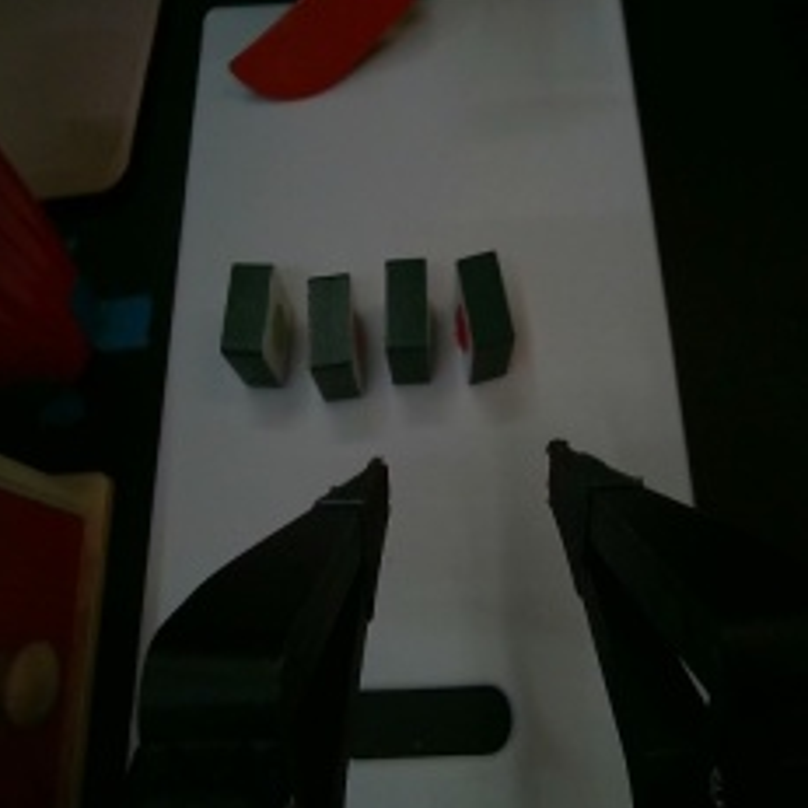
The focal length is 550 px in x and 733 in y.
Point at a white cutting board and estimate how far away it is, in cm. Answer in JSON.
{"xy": [508, 124], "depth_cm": 32.2}
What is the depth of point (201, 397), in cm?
28.0
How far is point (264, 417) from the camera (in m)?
0.278
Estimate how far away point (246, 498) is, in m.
0.269
